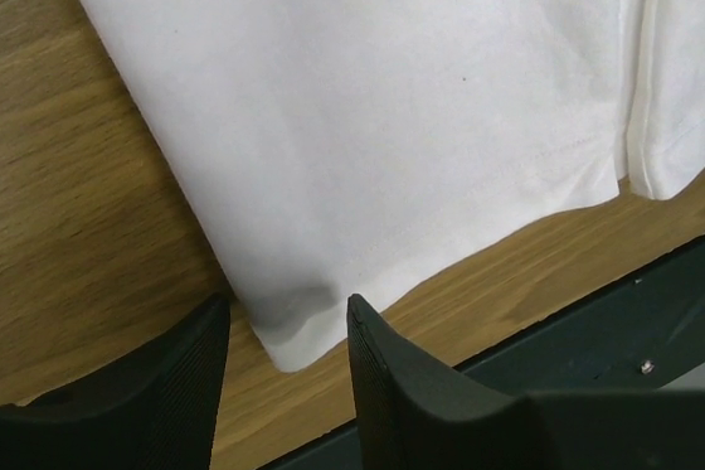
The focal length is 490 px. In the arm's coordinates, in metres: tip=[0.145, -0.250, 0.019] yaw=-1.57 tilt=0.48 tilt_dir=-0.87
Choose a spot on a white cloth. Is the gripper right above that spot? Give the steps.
White cloth: at (368, 105)
Spot straight below the gripper: (281, 299)
Offset right in the image: about 0.025 m
Offset up in the image: about 0.057 m
Image right, in the arm's axes = (cos(yaw), sin(yaw)) = (cos(-1.57), sin(-1.57)) = (0.001, -1.000)
Image up, in the arm's axes = (-sin(yaw), cos(yaw)) = (1.000, 0.001)
Move = offset right * image right + offset up * image up = 0.025 * (0.001, -1.000) + 0.057 * (1.000, 0.001) = (0.057, -0.025) m
Goal = tip + move = (0.145, -0.250) + (0.057, -0.025) = (0.202, -0.275) m
Distance to move = sqrt(0.057^2 + (-0.025)^2) = 0.062 m
Lined up (within 0.02 m)? 0.062 >= 0.02, so no
